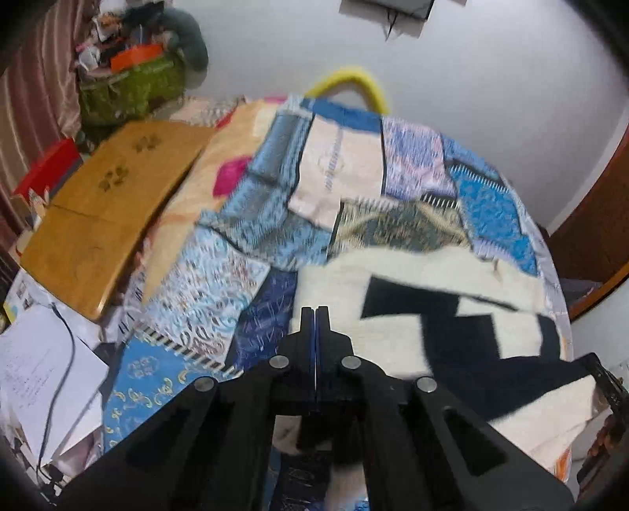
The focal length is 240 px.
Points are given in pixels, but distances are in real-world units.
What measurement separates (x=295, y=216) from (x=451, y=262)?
237 millimetres

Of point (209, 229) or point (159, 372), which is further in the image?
point (209, 229)

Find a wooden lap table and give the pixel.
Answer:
[102,212]

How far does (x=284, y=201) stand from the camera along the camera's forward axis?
0.376 m

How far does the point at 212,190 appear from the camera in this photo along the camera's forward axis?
360 millimetres

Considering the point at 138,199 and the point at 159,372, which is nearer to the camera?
the point at 159,372

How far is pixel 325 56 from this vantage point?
948 mm

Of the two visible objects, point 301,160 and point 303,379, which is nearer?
point 303,379

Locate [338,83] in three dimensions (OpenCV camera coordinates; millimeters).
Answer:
(122, -910, 1056)

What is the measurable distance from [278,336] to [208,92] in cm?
153.4

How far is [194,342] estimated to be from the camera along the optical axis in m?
0.200

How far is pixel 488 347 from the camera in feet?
0.605

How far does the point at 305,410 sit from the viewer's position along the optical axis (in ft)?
0.218

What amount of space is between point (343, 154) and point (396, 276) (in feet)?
1.054

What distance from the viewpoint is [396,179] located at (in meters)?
0.450

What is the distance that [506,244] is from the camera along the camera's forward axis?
0.378 metres

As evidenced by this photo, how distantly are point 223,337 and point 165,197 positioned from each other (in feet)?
0.985

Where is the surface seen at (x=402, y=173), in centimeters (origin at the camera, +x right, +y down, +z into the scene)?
(18.0, -16.5, 46.0)
